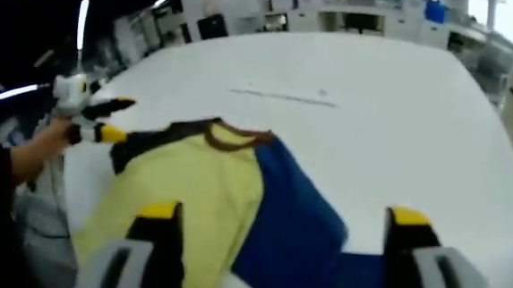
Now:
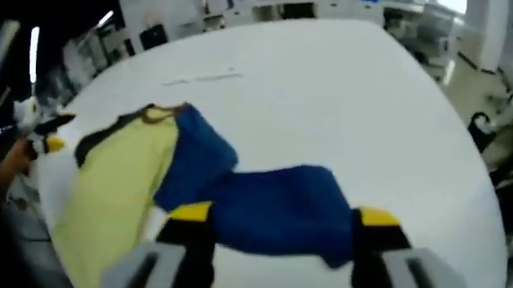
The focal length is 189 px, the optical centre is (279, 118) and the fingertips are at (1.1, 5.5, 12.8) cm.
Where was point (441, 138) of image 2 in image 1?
out of view
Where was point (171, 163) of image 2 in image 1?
[254, 222]
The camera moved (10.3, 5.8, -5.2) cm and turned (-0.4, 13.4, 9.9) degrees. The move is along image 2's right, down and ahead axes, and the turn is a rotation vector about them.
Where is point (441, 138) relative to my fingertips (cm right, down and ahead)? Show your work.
In image 1: out of view, so can't triangulate
Depth ≈ 18.2 cm
Right of the camera ≈ 21.6 cm
Down from the camera ≈ 2.6 cm
Offset = (right, down, depth) - fingertips = (21.6, 2.6, 18.2) - (1.1, 5.5, 12.8) = (20.5, -2.9, 5.4) cm
Between the fingers? no
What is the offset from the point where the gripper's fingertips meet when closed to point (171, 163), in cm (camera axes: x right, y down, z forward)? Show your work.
In image 1: (254, 222)
Lens distortion: too large to triangulate
Depth ≈ 22.4 cm
Right of the camera ≈ -14.9 cm
Down from the camera ≈ 6.1 cm
Offset = (right, down, depth) - fingertips = (-14.9, 6.1, 22.4) - (1.1, 5.5, 12.8) = (-16.0, 0.6, 9.6) cm
Between the fingers? no
